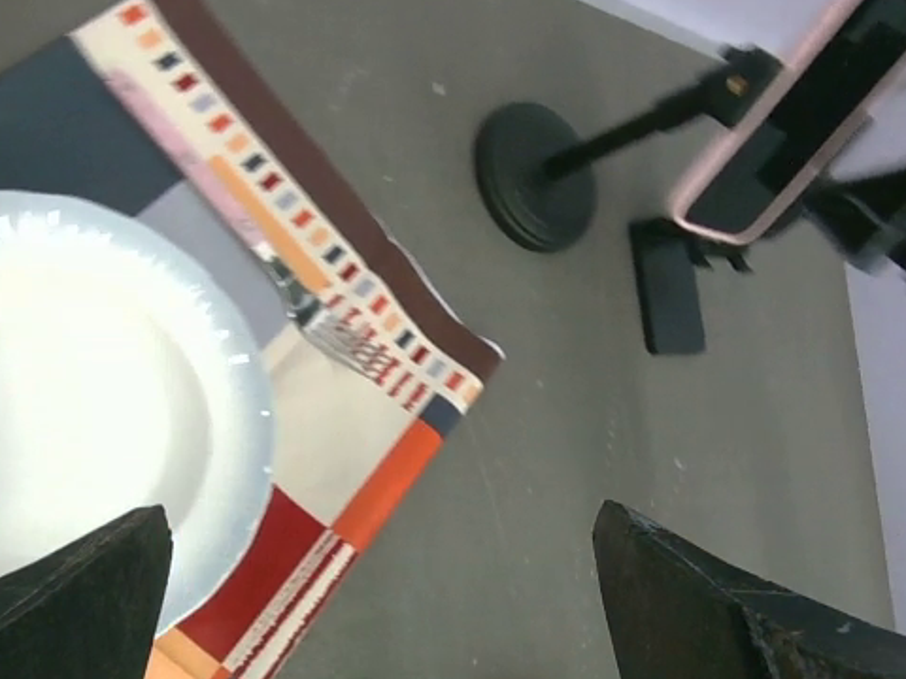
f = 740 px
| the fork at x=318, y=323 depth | 43.8 centimetres |
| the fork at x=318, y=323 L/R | Left |
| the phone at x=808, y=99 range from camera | 37.3 centimetres |
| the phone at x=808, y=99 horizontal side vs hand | Right |
